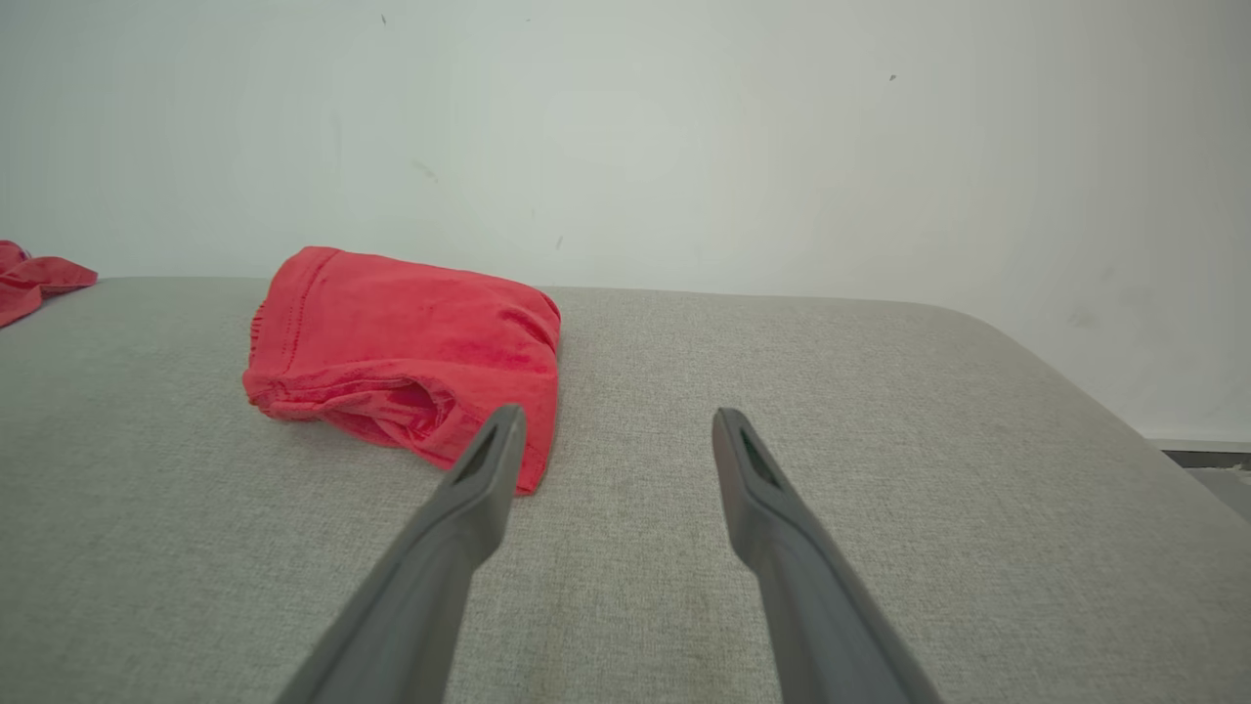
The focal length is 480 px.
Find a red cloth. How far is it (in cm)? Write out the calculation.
Location: (402, 345)
Edge pixels: (260, 308), (556, 399)
Apparent size = sqrt((556 - 260)^2 + (399 - 308)^2) = 310 px
Physical size: about 15.3 cm
Depth = focal length * physical size / apparent size = 480 * 15.3 / 310 = 23.7 cm
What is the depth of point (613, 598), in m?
0.186
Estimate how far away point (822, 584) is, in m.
0.067
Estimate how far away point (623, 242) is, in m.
0.630
